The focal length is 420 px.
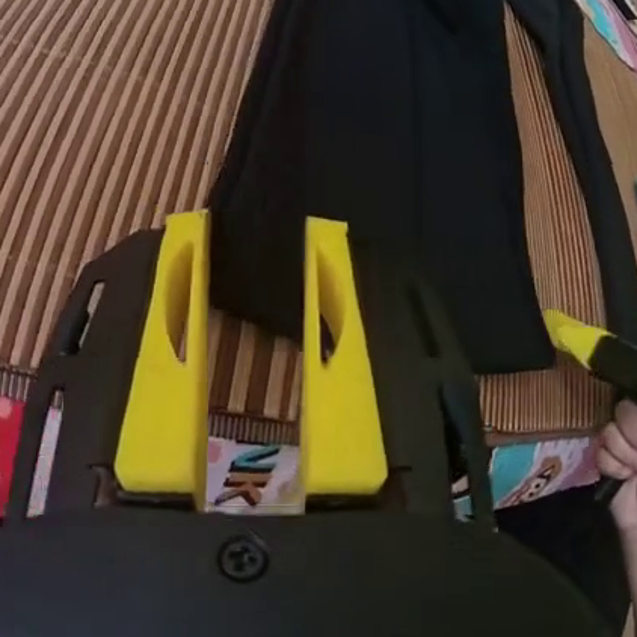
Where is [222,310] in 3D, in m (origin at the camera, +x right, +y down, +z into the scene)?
(-0.048, -0.004, 0.214)

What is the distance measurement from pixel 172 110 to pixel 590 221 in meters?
0.559

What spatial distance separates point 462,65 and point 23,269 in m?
0.420

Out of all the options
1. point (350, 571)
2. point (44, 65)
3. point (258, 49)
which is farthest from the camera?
point (258, 49)

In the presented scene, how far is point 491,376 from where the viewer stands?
13.64 inches

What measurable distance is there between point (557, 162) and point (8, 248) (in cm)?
59.3

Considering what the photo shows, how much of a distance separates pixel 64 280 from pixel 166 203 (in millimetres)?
66

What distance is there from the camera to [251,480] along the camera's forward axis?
230 millimetres

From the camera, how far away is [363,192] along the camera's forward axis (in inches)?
11.41

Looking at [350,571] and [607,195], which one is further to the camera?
[607,195]

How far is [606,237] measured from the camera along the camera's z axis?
511 mm

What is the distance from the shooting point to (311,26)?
0.906ft

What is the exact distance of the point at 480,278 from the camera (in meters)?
0.353

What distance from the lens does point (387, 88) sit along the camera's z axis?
313 millimetres

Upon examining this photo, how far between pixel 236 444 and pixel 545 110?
0.573 m

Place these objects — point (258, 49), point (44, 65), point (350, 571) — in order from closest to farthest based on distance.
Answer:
point (350, 571)
point (44, 65)
point (258, 49)

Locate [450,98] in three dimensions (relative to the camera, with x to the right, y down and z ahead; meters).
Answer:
(0.128, -0.195, 0.350)

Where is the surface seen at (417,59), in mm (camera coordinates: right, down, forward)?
(96, -226, 332)

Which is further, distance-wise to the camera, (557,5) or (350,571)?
(557,5)

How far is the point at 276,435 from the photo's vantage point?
23.1 centimetres

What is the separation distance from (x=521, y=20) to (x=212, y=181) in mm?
626

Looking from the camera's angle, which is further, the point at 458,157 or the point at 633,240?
the point at 633,240

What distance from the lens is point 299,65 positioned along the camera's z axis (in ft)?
0.874
